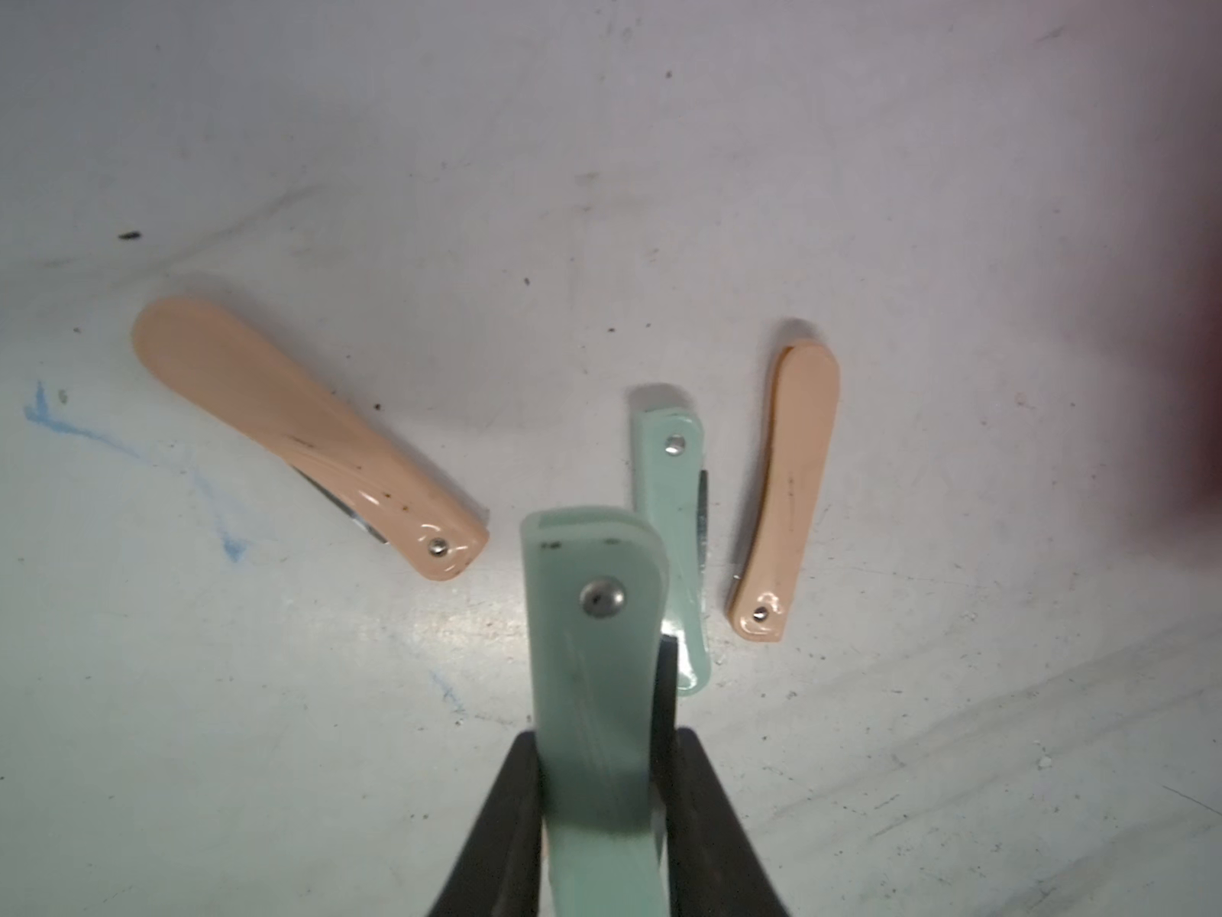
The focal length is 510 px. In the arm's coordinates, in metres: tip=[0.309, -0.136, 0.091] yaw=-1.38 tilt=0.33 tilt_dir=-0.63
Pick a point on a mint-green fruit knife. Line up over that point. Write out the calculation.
Mint-green fruit knife: pixel (595, 675)
Where the gripper would land: (583, 750)
Offset right in the image ~ -0.001 m
Offset up in the image ~ 0.025 m
Image right, in the arm's axes = (cos(yaw), sin(yaw)) = (cos(-1.38), sin(-1.38)) = (0.190, -0.982)
Image up, in the arm's axes = (-sin(yaw), cos(yaw)) = (0.982, 0.190)
Move = offset right * image right + offset up * image up = -0.001 * (0.190, -0.982) + 0.025 * (0.982, 0.190) = (0.024, 0.006) m
Target = tip + move = (0.309, -0.136) + (0.024, 0.006) = (0.333, -0.130) m
Distance to move = sqrt(0.024**2 + 0.006**2) = 0.025 m
Lined up to begin with (within 0.02 m)? 0.025 >= 0.02, so no
